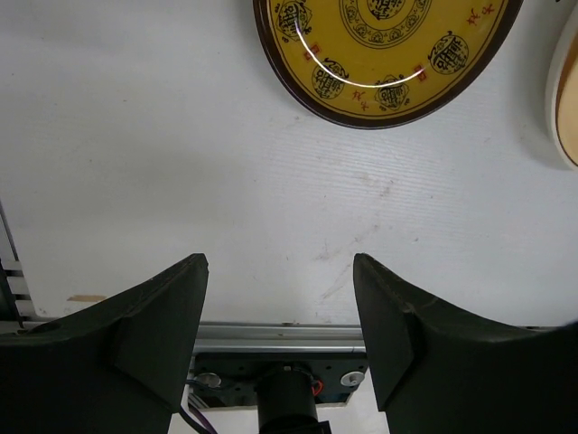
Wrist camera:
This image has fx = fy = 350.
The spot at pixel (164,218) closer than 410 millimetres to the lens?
Yes.

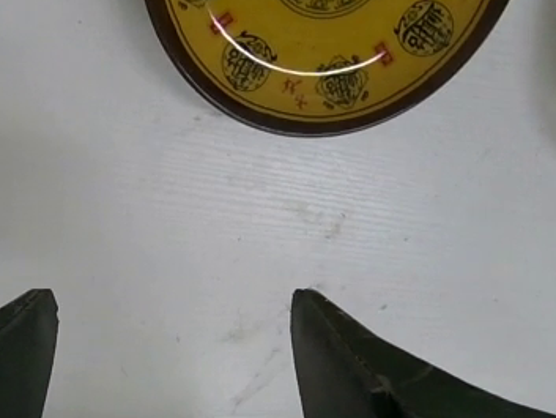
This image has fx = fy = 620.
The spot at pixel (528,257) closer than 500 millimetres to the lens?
Yes.

